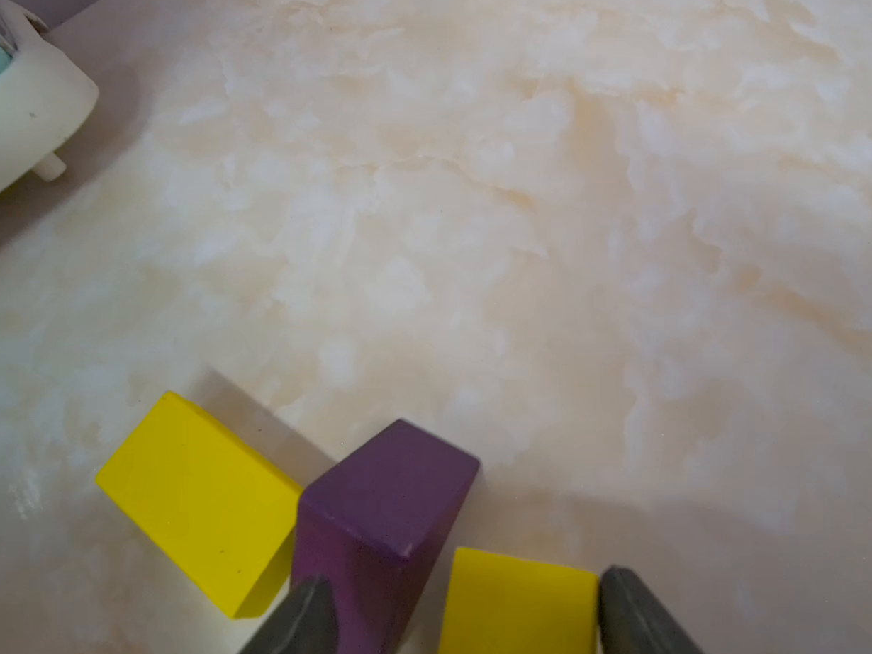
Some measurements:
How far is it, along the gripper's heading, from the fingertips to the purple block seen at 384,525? Approximately 0.5 in
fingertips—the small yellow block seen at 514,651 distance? Approximately 0.5 in
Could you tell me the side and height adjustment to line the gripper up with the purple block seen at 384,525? 0.7 in to the left; 0.2 in up
